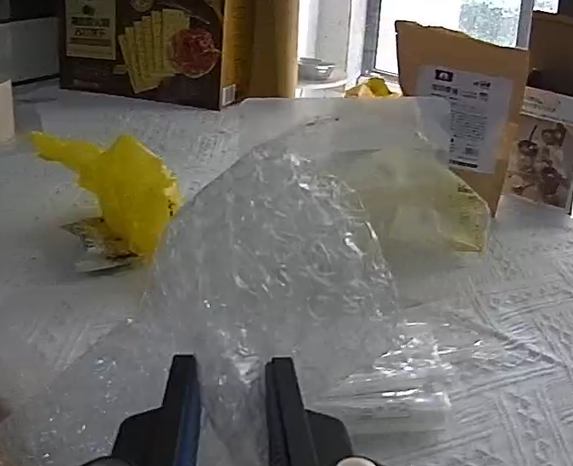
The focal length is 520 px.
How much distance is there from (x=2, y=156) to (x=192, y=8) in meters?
0.363

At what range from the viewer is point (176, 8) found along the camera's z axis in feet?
2.425

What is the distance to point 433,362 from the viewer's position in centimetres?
28.8

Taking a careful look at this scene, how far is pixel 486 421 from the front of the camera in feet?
0.884

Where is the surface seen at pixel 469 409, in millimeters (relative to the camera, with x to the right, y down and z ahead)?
(109, 101, 278)

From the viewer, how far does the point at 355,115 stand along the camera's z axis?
34.4 centimetres

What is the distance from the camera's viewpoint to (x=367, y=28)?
2.419 m

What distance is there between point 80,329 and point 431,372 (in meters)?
0.218

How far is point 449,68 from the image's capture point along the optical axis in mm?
488

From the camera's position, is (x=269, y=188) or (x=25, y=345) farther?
(x=25, y=345)

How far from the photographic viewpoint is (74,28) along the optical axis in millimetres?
804

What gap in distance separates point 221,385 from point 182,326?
0.019 m

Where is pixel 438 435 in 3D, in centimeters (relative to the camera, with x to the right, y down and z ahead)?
(8.4, 10.9, 26.0)

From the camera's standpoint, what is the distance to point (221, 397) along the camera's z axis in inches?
4.07

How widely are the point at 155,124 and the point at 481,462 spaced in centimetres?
61.7

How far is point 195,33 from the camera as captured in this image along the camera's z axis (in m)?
0.750

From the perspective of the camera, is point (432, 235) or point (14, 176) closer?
point (432, 235)

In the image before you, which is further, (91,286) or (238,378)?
(91,286)

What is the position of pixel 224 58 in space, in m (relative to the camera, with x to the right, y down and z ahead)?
(-0.091, -0.266, 0.763)

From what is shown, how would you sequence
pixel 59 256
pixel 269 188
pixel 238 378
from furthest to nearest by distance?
pixel 59 256 > pixel 269 188 > pixel 238 378

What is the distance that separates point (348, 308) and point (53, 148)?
36.1cm

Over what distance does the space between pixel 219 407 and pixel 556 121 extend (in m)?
0.526

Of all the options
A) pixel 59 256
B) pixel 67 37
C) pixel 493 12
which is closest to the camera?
pixel 59 256
